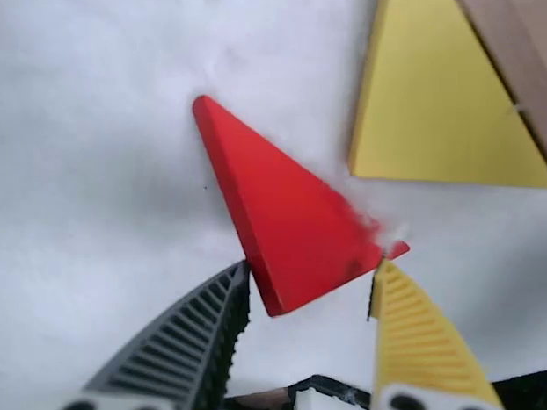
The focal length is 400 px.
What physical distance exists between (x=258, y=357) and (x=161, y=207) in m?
0.096

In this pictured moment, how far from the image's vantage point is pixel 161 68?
118 millimetres

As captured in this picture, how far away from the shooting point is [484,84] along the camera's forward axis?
4.56 inches

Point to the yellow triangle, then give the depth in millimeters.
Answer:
(441, 108), 119 millimeters

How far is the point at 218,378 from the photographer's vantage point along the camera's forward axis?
90 mm

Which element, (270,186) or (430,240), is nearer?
(270,186)

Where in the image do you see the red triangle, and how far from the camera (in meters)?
(286, 223), 0.120 meters

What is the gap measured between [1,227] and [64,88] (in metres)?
0.068

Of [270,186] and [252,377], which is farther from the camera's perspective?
[252,377]

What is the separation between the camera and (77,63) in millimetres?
118

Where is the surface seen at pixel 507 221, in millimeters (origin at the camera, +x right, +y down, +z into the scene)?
(87, 6, 148)

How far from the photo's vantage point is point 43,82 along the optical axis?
0.397ft

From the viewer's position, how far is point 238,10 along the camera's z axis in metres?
0.109

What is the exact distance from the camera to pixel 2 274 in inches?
6.56

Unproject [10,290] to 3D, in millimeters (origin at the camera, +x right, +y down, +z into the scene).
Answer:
(-113, 37, 172)

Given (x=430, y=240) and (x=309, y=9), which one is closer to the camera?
(x=309, y=9)

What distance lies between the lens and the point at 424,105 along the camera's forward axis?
0.118 meters

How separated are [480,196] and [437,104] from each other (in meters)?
0.044
